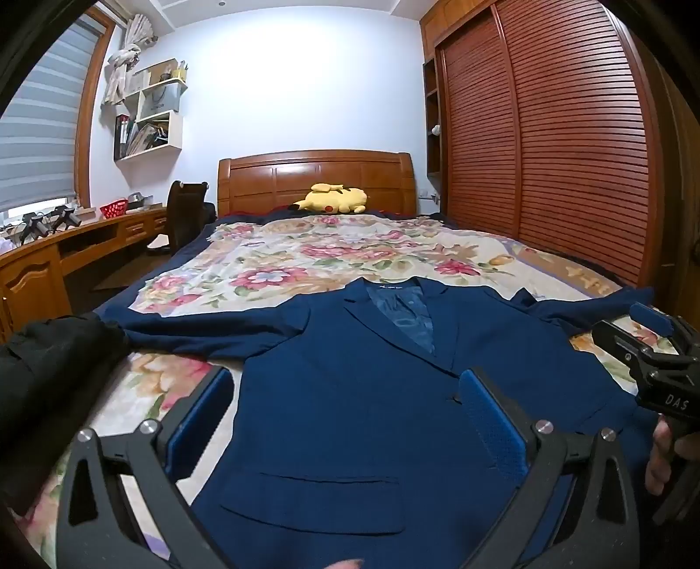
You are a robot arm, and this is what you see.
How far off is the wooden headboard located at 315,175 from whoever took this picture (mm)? Looks like 1808 millimeters.
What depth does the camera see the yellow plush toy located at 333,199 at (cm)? Close to 165.4 centimeters.
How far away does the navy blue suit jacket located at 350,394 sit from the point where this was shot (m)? Somewhere near 0.278 meters.
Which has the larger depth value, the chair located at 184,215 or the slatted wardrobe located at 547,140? The chair is the farther one.
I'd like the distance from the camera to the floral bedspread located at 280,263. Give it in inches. It's about 33.1 inches away.
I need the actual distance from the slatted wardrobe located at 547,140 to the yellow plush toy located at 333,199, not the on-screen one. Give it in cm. Around 129.0 centimeters.
